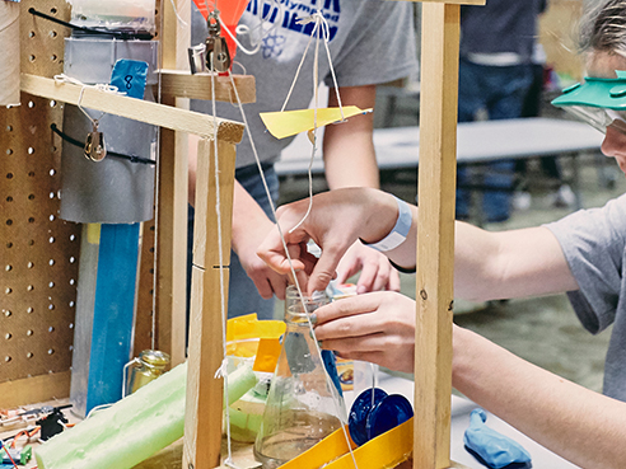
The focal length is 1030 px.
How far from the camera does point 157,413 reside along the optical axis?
1.11m

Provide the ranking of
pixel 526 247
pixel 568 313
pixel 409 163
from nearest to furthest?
pixel 526 247, pixel 409 163, pixel 568 313

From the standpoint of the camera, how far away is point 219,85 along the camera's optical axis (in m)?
1.04

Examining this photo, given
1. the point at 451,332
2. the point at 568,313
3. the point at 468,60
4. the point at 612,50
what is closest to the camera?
the point at 451,332

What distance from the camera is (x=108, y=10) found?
3.83ft

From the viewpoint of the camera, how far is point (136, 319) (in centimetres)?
133

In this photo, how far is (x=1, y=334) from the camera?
1.29 m

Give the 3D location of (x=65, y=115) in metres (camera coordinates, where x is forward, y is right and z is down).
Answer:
(1.24, -0.29, -0.14)

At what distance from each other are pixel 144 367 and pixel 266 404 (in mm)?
192

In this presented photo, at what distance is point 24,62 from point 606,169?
6610 millimetres

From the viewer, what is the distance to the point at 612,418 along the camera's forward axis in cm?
104

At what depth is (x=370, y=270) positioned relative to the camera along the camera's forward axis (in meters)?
1.37

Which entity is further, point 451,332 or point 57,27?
point 57,27

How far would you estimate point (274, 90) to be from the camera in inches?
64.8

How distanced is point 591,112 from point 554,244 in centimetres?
35

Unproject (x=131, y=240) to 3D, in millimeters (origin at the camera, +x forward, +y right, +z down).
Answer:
(1243, -215, 8)

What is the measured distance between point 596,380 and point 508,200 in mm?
2746

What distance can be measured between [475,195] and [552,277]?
14.8ft

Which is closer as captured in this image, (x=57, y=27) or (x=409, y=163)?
(x=57, y=27)

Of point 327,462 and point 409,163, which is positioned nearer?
point 327,462

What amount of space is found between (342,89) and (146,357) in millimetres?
705

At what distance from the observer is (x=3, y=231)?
1.25 m

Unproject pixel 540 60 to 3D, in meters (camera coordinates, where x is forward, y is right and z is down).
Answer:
(7.01, 1.57, -1.21)
